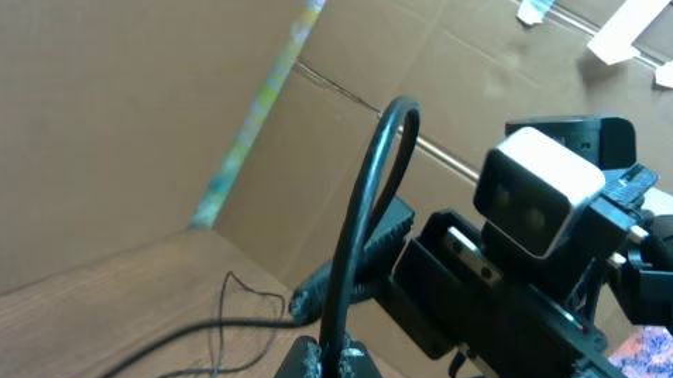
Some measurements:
### Checking: how far is the spot at (x=177, y=112) from my camera right now? Answer in a sentence.
The spot at (x=177, y=112) has a depth from the camera of 0.747 meters.

### The spot at (x=418, y=265) is less than 0.6 meters from camera, true? Return a boolean.
True

### So how far away from us is the spot at (x=26, y=44) in this picture? Answer in a sentence.
From the lens, the spot at (x=26, y=44) is about 0.474 meters away.

### Need to know the nearer one: the spot at (x=110, y=360) or the spot at (x=284, y=243). Answer in a sentence.
Of the two, the spot at (x=110, y=360) and the spot at (x=284, y=243), the one nearest the camera is the spot at (x=110, y=360).

### For this image, determine the depth of the spot at (x=459, y=102). Answer in a sentence.
The camera sees the spot at (x=459, y=102) at a depth of 0.852 meters.

### depth of the spot at (x=570, y=232)
Answer in a sentence.
The depth of the spot at (x=570, y=232) is 0.187 meters.

### Measure the straight-line distance from the spot at (x=418, y=265) to the spot at (x=26, y=44). Answer in a sentence.
A string stretched from the spot at (x=418, y=265) to the spot at (x=26, y=44) would measure 0.468 meters.

